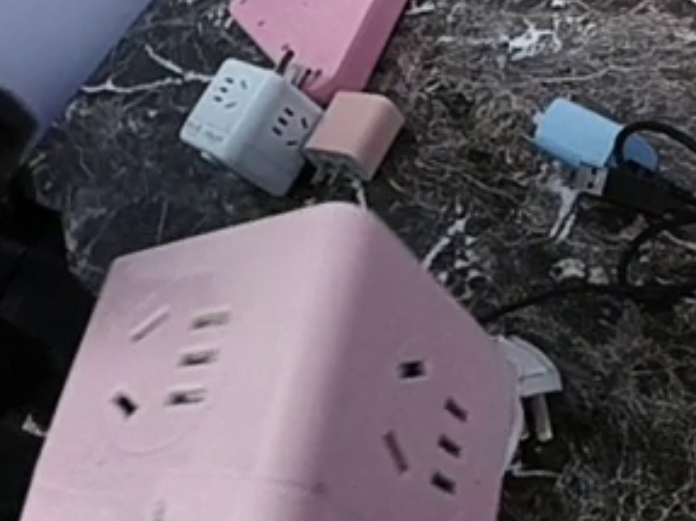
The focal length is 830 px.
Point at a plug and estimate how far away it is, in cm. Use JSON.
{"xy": [248, 124], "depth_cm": 44.6}
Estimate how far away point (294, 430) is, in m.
0.10
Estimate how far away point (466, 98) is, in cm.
45.5
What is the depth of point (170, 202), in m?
0.54
